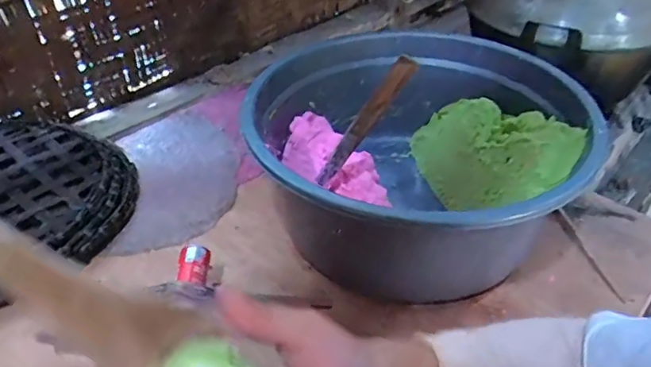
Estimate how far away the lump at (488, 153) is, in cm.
71.8
